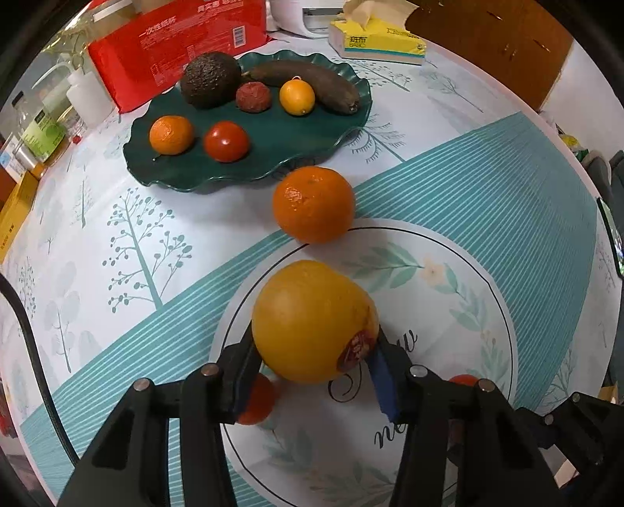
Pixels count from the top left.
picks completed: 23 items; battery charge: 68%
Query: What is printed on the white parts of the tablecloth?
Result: The white parts are printed with trees and leafy plants.
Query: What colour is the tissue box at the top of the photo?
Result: The tissue box is mostly yellow.
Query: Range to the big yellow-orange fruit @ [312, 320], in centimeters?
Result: 8.1 cm.
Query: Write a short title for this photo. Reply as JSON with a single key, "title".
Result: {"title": "Gripper Over a Table of Fruit"}
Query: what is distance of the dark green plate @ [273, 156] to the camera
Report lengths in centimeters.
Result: 15.8 cm.
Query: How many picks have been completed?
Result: 23 items have been picked.
